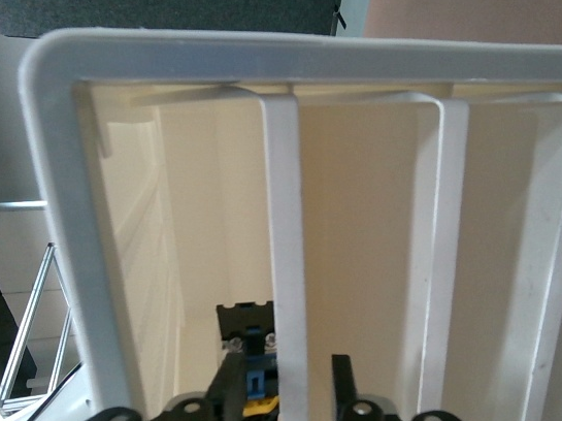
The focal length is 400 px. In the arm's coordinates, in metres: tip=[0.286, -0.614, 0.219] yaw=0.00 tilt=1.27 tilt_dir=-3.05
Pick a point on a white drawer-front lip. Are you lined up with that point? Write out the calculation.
White drawer-front lip: pixel (285, 247)
Where the gripper would land if it went straight down: (295, 389)
Offset right in the image ≈ 0.010 m (measured parallel to the ground, though from here the point appears left of the landing spot)
Offset up in the image ≈ 0.062 m
Image right, in the arm's axes = (cos(yaw), sin(yaw)) = (cos(0.00), sin(0.00)) = (1.000, 0.000)
Image up, in the arm's axes = (-sin(yaw), cos(yaw)) = (0.000, 1.000)
Move = offset right × image right + offset up × image up = 0.010 × (1.000, 0.000) + 0.062 × (0.000, 1.000) = (0.010, 0.062) m
New position = tip + move = (0.286, -0.614) + (0.010, 0.062) = (0.296, -0.552) m
Length of the move = √(0.010² + 0.062²) = 0.063 m
Lined up (within 0.02 m)? 0.063 ≥ 0.02, so no
